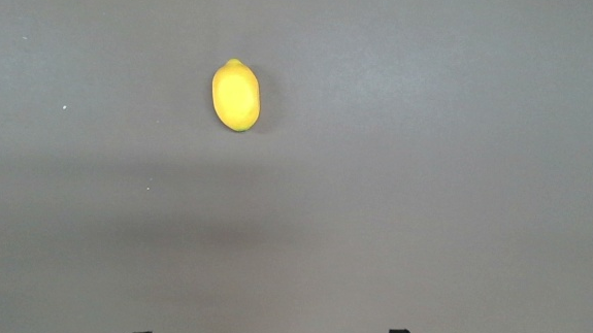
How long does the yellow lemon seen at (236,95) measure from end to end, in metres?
close to 0.090 m

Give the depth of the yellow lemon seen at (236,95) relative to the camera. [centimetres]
49.3 cm or so.

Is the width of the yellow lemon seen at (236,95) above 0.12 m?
no

